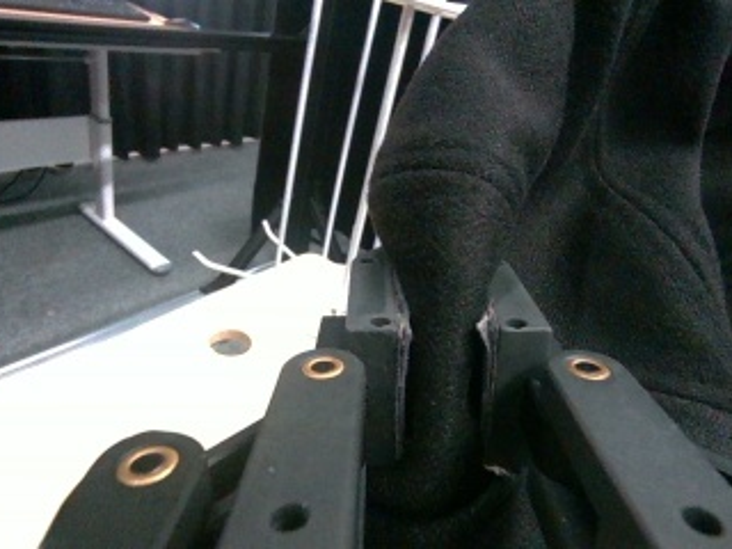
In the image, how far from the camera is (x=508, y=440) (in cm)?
8.3

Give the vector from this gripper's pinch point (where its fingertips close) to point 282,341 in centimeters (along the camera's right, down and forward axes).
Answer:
(-11.5, 7.6, 49.6)

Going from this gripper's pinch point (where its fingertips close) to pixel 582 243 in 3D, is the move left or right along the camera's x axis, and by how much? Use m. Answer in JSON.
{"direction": "right", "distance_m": 0.063}

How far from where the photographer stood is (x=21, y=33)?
913 mm

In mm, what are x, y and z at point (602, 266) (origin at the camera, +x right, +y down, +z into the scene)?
(82, -3, 170)

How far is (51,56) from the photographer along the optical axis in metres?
1.65

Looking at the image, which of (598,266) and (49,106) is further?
(49,106)

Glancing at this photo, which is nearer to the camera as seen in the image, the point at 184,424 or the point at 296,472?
the point at 296,472

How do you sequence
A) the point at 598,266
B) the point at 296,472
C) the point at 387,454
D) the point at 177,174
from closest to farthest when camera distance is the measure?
the point at 296,472
the point at 387,454
the point at 598,266
the point at 177,174

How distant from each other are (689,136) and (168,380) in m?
0.50

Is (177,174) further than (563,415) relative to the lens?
Yes

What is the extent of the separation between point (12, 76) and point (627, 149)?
205.1 cm

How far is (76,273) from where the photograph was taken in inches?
59.98

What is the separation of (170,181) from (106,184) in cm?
48.1

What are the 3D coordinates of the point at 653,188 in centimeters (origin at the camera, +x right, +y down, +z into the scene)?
(10.0, -3.0, 16.9)

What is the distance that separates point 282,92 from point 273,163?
0.26 meters

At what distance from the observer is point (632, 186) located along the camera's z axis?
0.556 feet

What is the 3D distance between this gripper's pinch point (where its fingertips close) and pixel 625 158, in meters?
0.11

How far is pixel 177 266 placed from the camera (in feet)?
5.45

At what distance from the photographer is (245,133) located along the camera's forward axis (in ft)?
8.67

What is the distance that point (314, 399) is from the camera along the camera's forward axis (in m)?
0.07

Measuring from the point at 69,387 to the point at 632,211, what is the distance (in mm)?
511

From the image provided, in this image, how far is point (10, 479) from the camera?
0.40 metres

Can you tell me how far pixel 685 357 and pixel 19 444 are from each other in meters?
0.49

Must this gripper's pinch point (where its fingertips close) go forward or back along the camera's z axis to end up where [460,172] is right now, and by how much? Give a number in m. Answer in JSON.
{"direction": "back", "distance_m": 0.023}

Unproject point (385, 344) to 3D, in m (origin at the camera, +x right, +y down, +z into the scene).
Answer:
(0.003, 0.011, 0.080)

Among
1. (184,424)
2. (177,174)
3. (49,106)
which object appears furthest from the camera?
(177,174)
